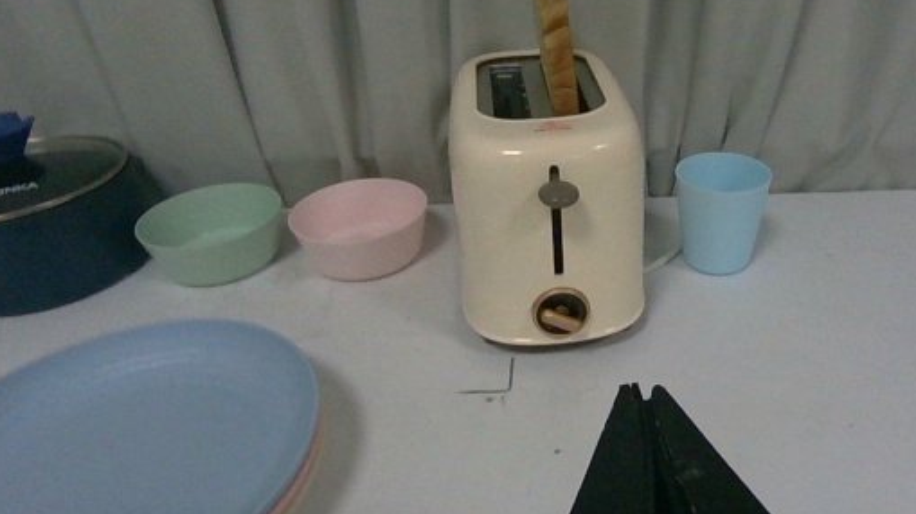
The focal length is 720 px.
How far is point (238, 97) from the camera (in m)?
0.639
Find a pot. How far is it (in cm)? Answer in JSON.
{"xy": [63, 202], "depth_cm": 55.8}
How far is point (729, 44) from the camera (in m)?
0.608
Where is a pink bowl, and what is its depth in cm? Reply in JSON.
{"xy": [360, 225], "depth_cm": 66.4}
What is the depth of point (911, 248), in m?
0.622
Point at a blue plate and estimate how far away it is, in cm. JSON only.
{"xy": [135, 450], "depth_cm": 43.7}
